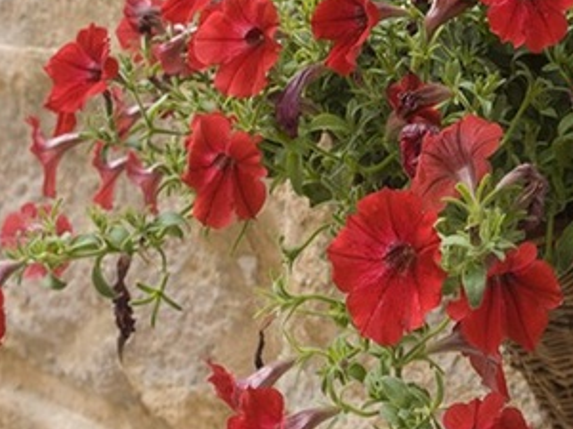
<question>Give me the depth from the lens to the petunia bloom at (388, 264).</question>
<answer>1127 millimeters.</answer>
